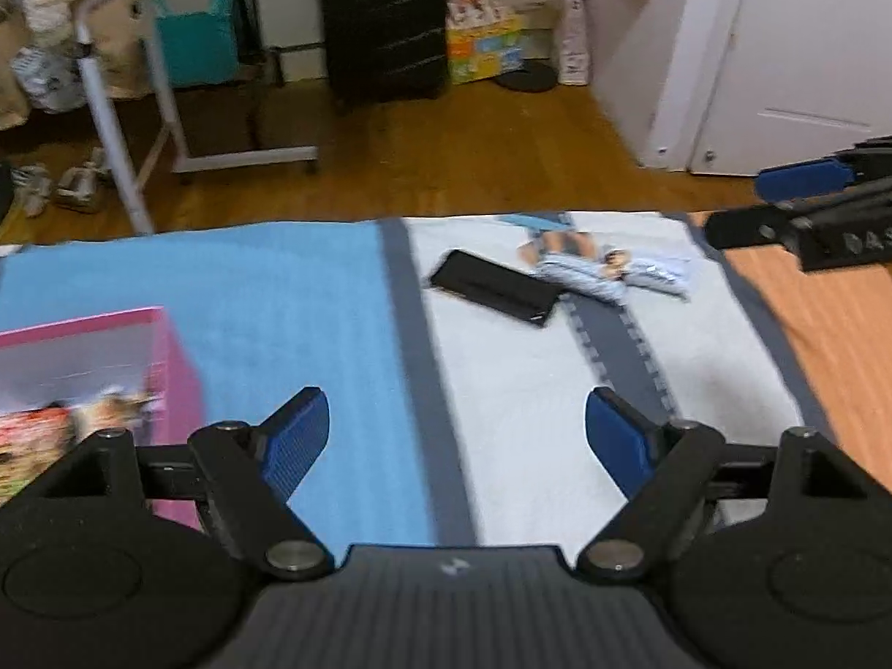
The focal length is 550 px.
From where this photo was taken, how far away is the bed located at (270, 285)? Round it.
About 51 cm.
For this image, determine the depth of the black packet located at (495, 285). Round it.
About 51 cm.
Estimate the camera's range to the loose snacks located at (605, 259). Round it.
About 53 cm.
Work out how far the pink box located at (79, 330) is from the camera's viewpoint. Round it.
About 34 cm.
